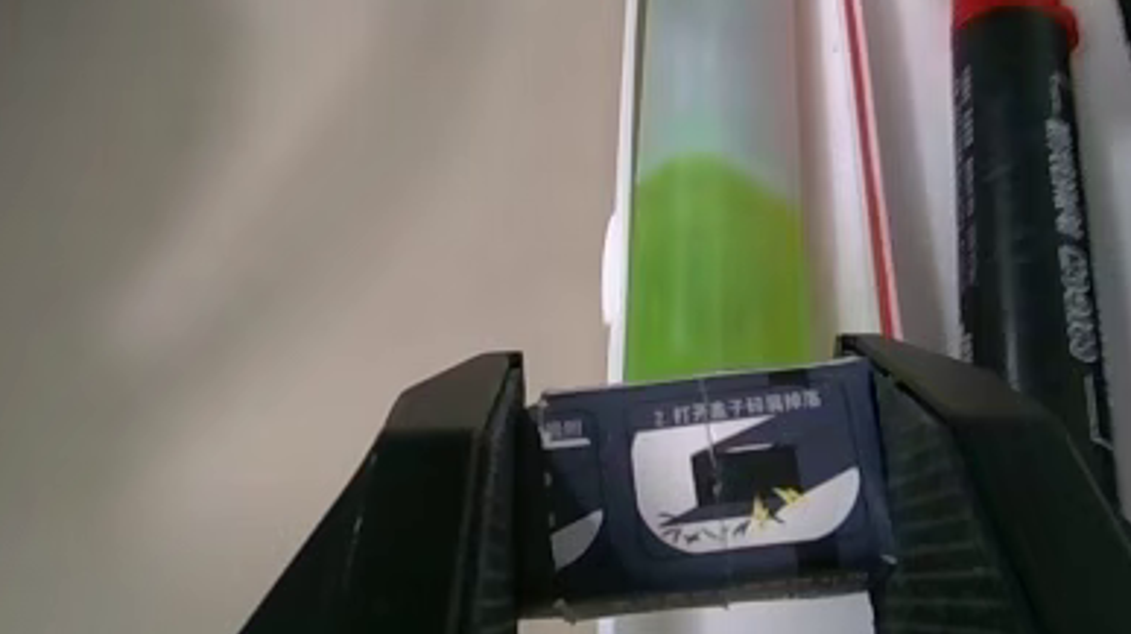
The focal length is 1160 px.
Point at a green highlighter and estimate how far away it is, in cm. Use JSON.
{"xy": [720, 293], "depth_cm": 15.2}
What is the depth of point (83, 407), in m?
0.186
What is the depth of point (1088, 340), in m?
0.144
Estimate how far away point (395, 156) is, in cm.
20.5
